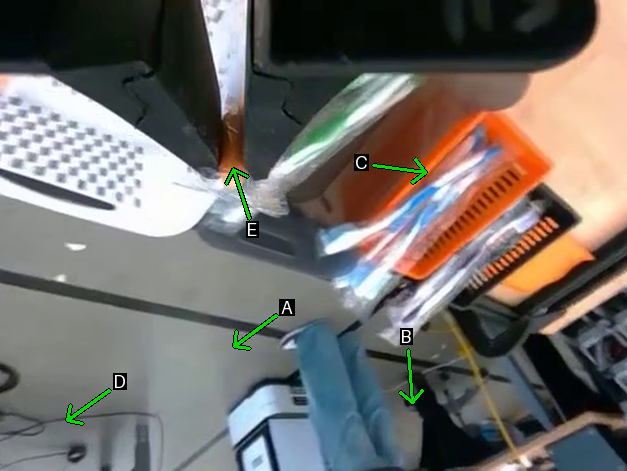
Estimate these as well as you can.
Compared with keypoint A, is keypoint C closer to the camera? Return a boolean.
True
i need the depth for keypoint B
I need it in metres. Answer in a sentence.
The distance between the lens and keypoint B is 3.11 meters.
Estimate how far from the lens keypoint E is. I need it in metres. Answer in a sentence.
As far as I can tell, keypoint E is 0.10 meters from the camera.
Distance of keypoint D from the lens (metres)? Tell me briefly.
Keypoint D appears at a camera distance of 2.12 meters.
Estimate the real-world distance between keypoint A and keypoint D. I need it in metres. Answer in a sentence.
The distance separating keypoint A and keypoint D is roughly 0.99 meters.
